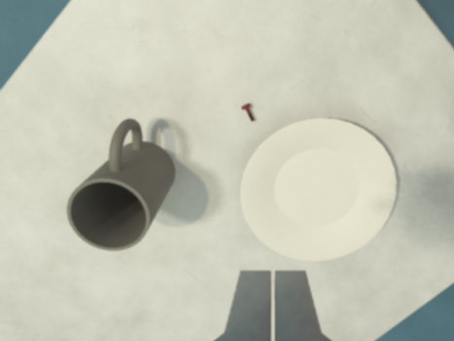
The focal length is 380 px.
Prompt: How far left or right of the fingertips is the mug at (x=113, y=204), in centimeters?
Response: 16.1 cm left

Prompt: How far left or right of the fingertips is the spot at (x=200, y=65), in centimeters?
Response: 7.2 cm left

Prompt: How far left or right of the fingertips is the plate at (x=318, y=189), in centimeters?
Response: 5.0 cm right

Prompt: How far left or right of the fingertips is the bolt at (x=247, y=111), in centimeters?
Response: 2.6 cm left

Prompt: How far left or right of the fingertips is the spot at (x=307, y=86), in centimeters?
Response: 3.5 cm right

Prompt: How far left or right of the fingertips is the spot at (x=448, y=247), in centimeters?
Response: 21.3 cm right

